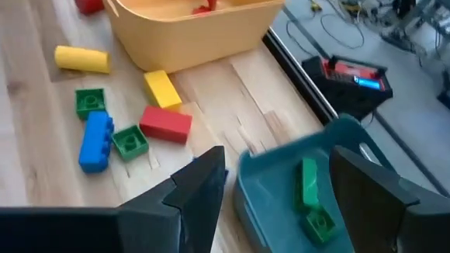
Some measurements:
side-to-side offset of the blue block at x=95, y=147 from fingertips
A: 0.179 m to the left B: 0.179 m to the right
A
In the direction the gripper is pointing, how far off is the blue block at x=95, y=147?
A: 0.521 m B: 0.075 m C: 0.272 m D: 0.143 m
D
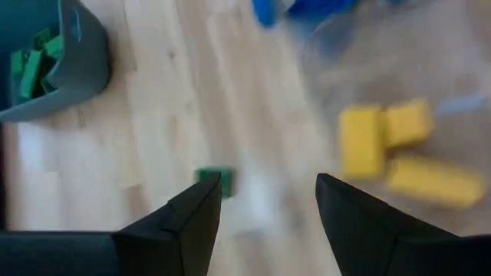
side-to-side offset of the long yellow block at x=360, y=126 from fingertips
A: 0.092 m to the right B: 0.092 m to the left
A
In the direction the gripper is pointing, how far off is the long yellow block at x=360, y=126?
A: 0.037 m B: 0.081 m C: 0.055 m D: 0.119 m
D
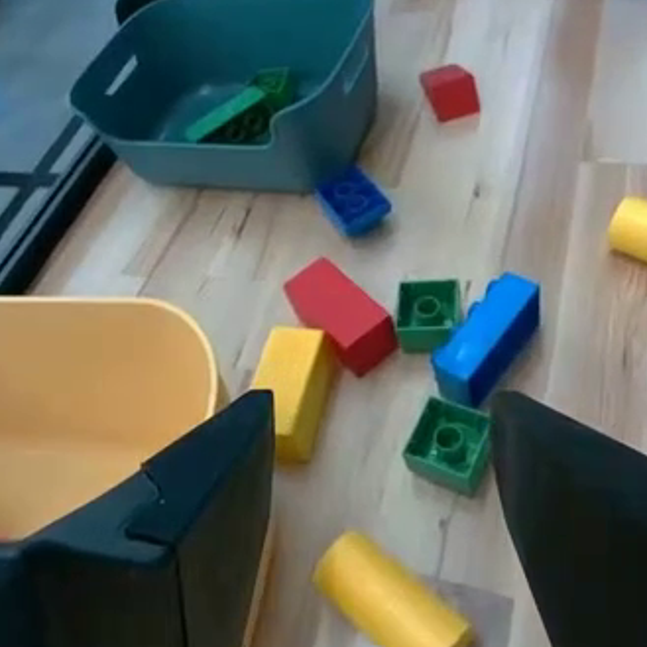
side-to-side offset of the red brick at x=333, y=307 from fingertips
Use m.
0.008 m to the left
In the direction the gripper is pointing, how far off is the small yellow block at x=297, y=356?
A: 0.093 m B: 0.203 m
B
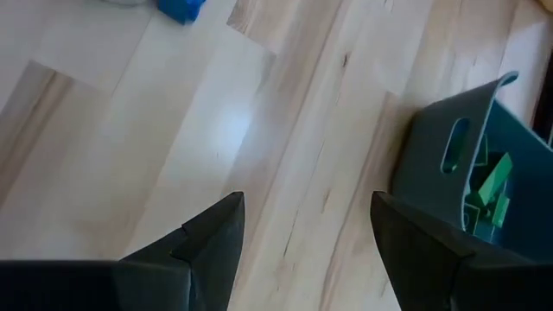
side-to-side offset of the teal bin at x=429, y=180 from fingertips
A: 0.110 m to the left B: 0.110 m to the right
B
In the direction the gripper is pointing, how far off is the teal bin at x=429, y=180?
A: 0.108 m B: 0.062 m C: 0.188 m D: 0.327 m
A
